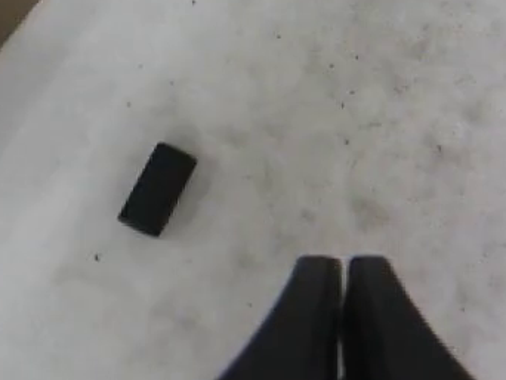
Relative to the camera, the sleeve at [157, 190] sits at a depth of 11.3 in.
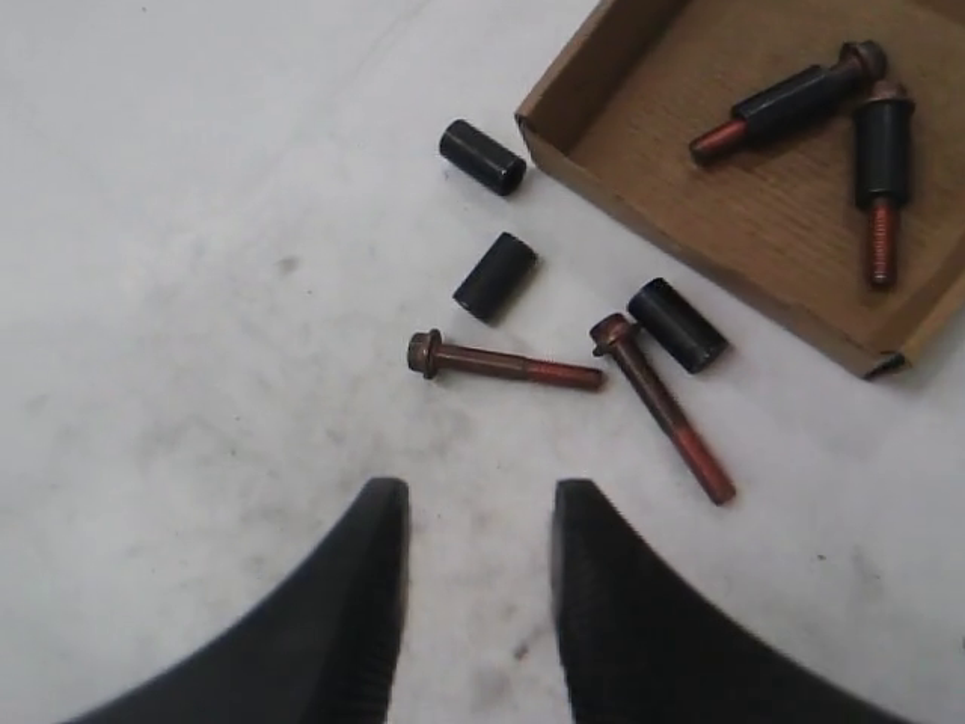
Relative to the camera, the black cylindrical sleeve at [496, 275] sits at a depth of 11.1 in.
